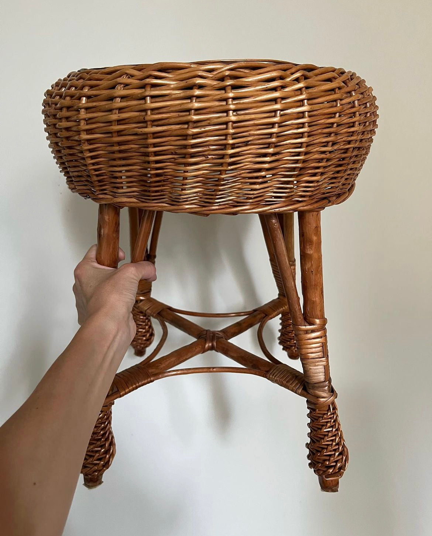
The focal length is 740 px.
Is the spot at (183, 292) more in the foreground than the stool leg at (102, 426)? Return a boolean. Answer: false
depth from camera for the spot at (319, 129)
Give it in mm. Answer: That's 678mm.
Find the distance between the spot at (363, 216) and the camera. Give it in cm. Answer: It's about 117.8cm away.
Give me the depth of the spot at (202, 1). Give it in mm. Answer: Its depth is about 1114mm.
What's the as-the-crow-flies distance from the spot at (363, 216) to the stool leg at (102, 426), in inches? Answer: Best guess: 22.1in.
